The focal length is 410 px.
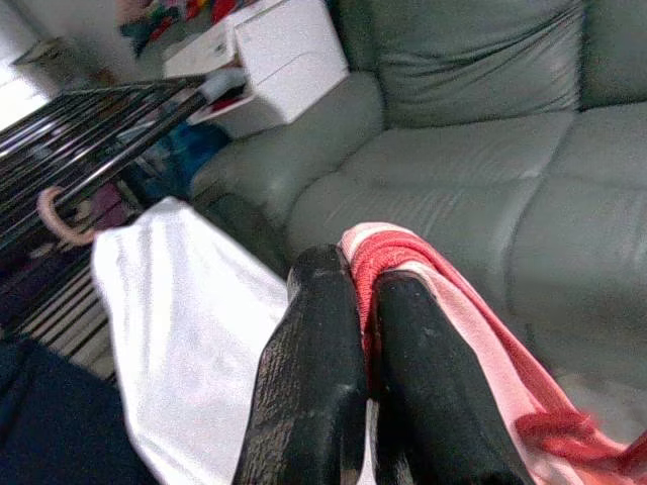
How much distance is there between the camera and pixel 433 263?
0.316 feet

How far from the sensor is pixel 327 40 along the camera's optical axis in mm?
1164

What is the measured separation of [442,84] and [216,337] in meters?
0.84

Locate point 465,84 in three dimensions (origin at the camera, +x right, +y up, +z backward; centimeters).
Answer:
(34.3, 38.9, -100.1)

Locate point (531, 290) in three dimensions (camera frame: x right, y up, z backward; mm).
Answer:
(325, -77, -645)

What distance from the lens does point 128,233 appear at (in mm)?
509

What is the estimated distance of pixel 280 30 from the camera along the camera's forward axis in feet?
3.38

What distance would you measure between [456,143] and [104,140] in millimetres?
735

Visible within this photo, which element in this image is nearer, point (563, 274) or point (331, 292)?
point (331, 292)

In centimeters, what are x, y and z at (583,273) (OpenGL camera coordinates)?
(37.2, -4.5, -58.5)

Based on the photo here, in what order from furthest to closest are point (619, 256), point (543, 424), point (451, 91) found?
1. point (451, 91)
2. point (619, 256)
3. point (543, 424)

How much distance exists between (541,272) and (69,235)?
2.093ft

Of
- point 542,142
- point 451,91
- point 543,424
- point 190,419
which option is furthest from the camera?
point 451,91

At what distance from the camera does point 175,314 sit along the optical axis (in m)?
0.51

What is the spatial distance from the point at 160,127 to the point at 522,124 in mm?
792

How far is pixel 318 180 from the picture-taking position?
1026 millimetres

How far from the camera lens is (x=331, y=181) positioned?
3.323ft

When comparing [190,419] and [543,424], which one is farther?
[190,419]

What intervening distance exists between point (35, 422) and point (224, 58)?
2.642ft

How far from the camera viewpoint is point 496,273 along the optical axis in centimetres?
67.1

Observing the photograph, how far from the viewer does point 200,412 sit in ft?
1.50

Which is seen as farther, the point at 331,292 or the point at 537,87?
the point at 537,87

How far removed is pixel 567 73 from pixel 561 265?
0.55 m
